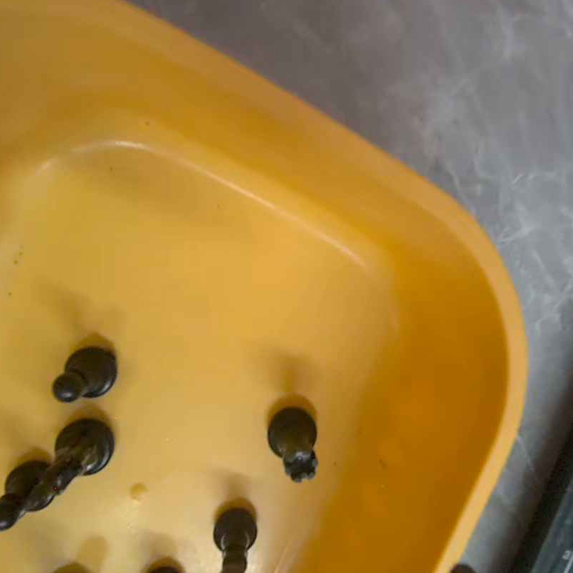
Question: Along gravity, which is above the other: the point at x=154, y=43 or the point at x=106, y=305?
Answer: point at x=154, y=43

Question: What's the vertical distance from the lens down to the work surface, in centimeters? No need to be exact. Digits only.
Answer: 17

